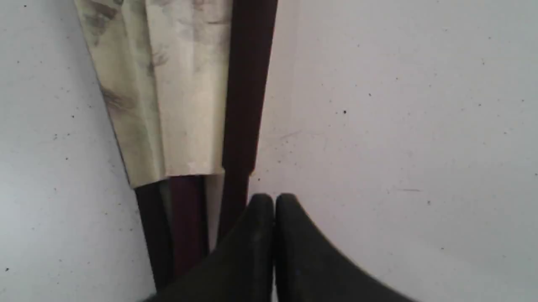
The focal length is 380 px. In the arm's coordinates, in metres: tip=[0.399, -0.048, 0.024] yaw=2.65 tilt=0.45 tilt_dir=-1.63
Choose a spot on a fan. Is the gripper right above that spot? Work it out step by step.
Fan: at (176, 105)
Where the gripper would land: (289, 207)
Offset right in the picture ≈ -0.040 m
Offset up in the picture ≈ 0.040 m
Picture right, in the arm's axes = (cos(yaw), sin(yaw)) = (cos(2.65), sin(2.65)) = (-0.882, 0.472)
Picture up, in the arm's axes = (-sin(yaw), cos(yaw)) = (-0.472, -0.882)
Move = offset right × picture right + offset up × picture up = -0.040 × (-0.882, 0.472) + 0.040 × (-0.472, -0.882) = (0.016, -0.054) m
Goal = tip + move = (0.399, -0.048) + (0.016, -0.054) = (0.415, -0.102) m
Distance to move = √(0.016² + (-0.054)²) = 0.056 m
Lined up (within 0.02 m)? 0.056 ≥ 0.02, so no
